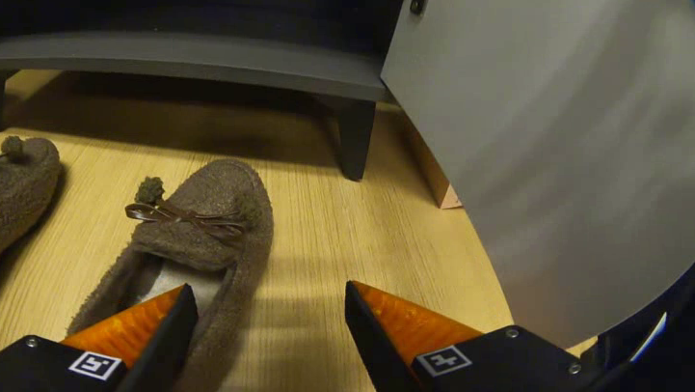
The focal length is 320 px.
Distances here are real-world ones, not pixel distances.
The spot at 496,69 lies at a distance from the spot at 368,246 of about 0.24 meters.
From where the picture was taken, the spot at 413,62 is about 0.24 meters away.
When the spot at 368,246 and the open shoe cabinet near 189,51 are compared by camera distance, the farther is the spot at 368,246.
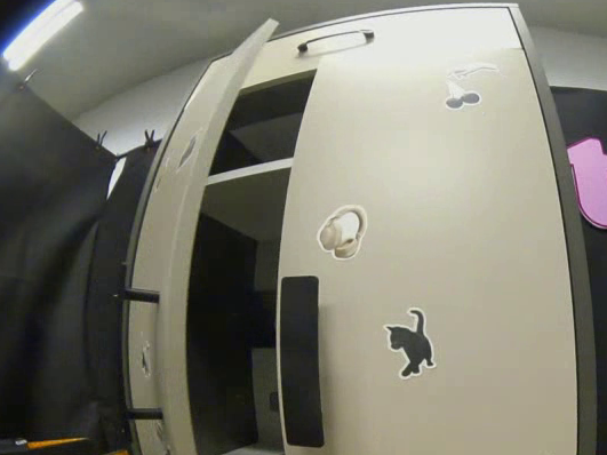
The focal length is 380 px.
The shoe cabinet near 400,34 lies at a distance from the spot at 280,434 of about 0.80 meters.
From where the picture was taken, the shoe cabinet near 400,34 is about 0.49 meters away.
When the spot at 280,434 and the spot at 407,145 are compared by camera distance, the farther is the spot at 280,434.
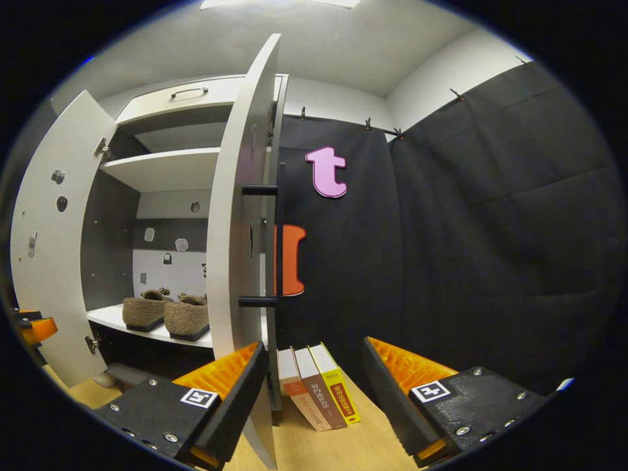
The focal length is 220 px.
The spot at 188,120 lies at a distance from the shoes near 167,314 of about 0.60 meters.
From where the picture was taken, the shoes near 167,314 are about 0.31 meters away.
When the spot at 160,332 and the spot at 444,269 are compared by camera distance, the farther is the spot at 444,269.
